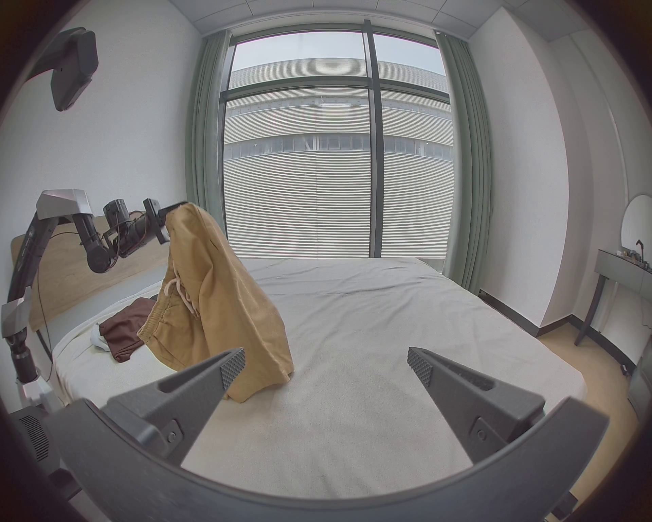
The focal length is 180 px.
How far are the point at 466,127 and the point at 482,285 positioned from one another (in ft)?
4.84

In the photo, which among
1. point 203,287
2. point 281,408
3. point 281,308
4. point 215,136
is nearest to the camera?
point 203,287

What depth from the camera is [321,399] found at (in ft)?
1.07

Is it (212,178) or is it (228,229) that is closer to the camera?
(212,178)

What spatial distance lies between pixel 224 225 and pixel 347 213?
1116 millimetres

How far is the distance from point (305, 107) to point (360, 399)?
1.98 metres

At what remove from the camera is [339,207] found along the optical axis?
152.9cm

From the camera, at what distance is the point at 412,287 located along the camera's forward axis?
876 millimetres

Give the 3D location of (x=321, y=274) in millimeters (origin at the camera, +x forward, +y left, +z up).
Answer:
(1097, 29, -82)

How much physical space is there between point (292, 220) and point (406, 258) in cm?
107.1

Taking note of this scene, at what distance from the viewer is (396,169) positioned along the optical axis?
133.6 centimetres

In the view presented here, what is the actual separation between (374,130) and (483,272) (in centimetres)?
164.0

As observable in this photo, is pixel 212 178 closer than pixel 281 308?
No

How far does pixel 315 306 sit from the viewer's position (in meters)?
0.72

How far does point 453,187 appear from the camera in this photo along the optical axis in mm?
1277

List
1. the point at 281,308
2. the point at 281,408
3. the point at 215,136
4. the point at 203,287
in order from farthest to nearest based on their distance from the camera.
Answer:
the point at 215,136 > the point at 281,308 > the point at 281,408 > the point at 203,287

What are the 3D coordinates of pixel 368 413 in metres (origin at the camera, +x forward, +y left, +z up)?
(0.283, -0.087, -0.309)

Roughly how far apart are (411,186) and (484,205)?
2.352ft

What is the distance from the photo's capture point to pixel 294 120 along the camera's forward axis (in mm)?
1316

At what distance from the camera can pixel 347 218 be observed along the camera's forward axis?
155.7cm

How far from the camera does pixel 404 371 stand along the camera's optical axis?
37.6cm

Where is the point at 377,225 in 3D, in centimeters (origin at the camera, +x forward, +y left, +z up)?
(144.3, -44.1, 30.6)

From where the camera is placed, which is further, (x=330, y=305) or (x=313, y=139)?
(x=313, y=139)
